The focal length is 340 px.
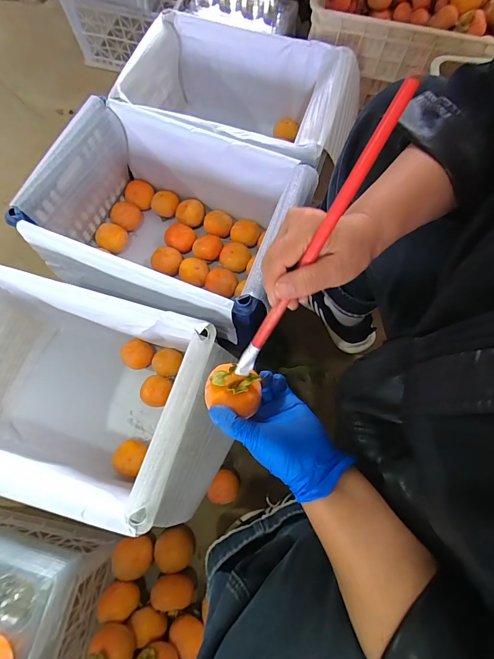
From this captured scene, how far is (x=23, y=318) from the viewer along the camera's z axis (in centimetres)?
66.9

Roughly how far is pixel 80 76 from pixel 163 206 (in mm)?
578

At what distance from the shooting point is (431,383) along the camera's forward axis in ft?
0.725

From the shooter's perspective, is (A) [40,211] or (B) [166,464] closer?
(B) [166,464]

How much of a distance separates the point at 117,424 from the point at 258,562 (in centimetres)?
41.3

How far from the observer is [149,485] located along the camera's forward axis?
0.442 metres

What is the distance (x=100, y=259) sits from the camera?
1.803 ft

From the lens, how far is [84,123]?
0.616m

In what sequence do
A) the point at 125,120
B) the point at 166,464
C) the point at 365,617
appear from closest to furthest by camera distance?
the point at 365,617, the point at 166,464, the point at 125,120

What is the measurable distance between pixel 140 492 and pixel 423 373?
1.235ft

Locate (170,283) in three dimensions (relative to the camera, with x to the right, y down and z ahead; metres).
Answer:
(-0.116, -0.071, 0.529)

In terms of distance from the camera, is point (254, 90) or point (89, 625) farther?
point (254, 90)

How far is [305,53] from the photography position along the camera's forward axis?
72.0 centimetres

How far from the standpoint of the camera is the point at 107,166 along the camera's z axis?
70.4 cm

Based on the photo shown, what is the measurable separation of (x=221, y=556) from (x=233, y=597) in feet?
0.598

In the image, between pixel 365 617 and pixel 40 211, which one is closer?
pixel 365 617

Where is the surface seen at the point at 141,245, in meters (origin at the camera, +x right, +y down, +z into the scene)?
(-0.247, -0.198, 0.811)

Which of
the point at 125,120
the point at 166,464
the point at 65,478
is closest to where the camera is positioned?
the point at 166,464

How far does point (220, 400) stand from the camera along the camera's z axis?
0.343 meters

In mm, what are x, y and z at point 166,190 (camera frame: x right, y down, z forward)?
(-186, -322, 803)

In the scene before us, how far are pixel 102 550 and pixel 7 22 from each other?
1471mm

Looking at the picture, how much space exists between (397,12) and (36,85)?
3.162ft

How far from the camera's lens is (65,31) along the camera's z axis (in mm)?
983
